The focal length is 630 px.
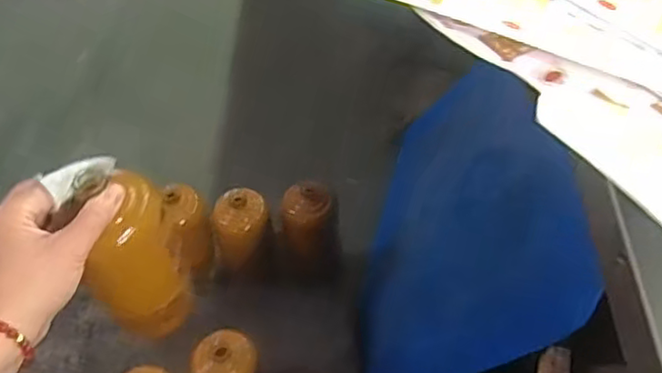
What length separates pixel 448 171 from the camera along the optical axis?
101.8cm

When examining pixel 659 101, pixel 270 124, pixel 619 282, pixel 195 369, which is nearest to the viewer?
pixel 659 101

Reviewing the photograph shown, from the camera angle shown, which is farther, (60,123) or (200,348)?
(60,123)

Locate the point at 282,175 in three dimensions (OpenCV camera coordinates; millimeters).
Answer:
(-95, -22, 1234)

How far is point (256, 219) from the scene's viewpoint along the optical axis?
0.909 meters

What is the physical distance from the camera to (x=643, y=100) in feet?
1.108

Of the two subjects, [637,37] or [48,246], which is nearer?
[637,37]

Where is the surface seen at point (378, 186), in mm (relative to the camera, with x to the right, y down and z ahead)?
(111, 1, 1470)

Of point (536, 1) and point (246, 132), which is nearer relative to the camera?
point (536, 1)

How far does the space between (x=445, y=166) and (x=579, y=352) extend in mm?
494

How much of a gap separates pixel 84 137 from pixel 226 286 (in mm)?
552

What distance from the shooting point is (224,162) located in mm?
1296

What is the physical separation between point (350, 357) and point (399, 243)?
8.26 inches

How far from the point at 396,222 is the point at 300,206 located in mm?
241

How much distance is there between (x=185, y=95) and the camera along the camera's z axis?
4.590 ft

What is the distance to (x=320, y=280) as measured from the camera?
983 mm

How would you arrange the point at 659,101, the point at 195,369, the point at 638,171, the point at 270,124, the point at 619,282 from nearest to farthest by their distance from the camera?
the point at 638,171 → the point at 659,101 → the point at 619,282 → the point at 195,369 → the point at 270,124

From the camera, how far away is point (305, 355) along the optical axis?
3.112 ft

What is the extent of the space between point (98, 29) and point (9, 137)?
34.4 centimetres

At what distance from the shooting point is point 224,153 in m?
1.305

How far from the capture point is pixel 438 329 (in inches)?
33.83

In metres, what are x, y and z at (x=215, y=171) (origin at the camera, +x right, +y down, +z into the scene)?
(-0.239, -0.031, 1.302)

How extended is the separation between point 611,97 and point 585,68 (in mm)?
23
